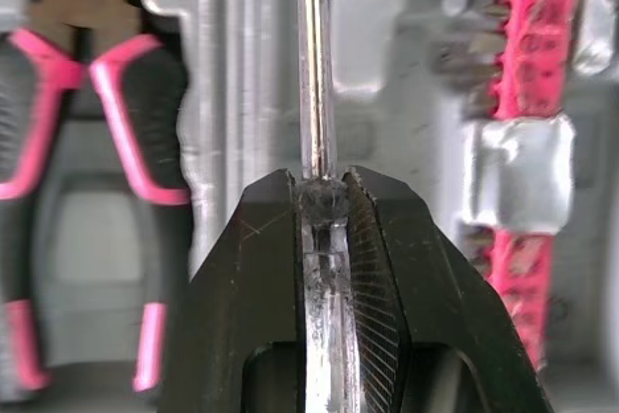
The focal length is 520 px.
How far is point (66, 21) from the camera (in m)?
0.13
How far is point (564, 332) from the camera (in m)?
0.16
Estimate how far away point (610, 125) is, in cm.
15.1
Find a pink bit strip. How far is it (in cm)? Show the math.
Pixel: (61, 73)
Endpoints: (22, 195), (49, 43)
Apparent span = √((49 − 22)² + (195 − 43)²) = 154 px
True span ≈ 3.9 cm
Depth = focal length × true span ÷ apparent span = 520 × 3.9 ÷ 154 = 13.2 cm
